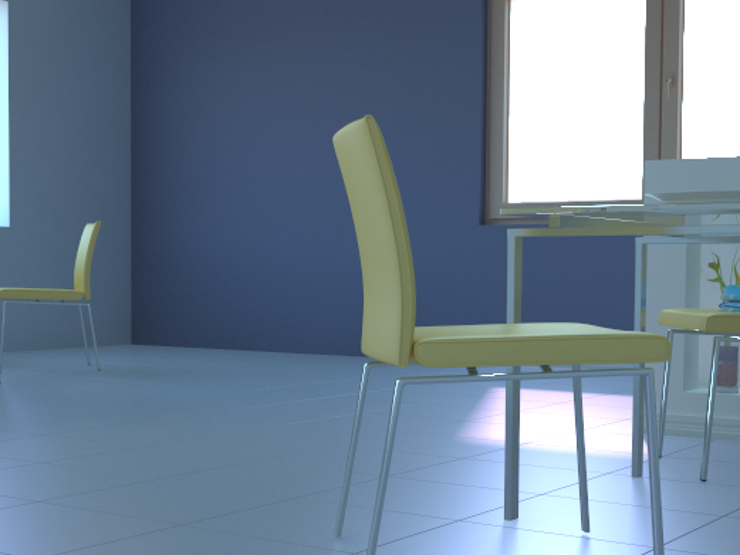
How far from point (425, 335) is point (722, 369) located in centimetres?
190

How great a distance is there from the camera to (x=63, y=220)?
293 inches

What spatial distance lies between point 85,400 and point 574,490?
2.27m

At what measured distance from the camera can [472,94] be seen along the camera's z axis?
258 inches

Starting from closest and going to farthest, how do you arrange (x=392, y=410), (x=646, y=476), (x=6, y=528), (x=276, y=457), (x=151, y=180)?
(x=392, y=410) < (x=6, y=528) < (x=646, y=476) < (x=276, y=457) < (x=151, y=180)

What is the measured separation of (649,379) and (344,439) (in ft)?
5.64

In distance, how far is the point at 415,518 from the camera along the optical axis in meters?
2.39

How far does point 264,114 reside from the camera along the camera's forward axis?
7.31 m

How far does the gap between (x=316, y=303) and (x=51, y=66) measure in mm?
2095

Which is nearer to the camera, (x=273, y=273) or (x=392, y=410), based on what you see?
(x=392, y=410)

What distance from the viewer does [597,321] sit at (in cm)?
618

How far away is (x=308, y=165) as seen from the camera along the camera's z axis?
7.14 m

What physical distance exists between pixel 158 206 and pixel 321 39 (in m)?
1.53

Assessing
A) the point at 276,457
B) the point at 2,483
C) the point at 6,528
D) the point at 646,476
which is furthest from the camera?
the point at 276,457

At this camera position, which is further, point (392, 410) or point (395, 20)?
point (395, 20)

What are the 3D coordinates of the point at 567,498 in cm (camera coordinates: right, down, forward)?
(41, 46, 263)

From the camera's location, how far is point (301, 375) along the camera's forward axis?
18.6 feet

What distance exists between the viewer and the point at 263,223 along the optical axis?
732 centimetres

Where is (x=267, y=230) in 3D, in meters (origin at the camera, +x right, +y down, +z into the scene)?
(-0.59, -0.27, 7.30)

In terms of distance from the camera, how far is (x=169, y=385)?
16.8 feet

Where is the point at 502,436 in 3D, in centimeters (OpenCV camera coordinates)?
(38, 46, 362)

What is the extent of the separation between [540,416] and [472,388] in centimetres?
100

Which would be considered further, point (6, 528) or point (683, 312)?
point (683, 312)
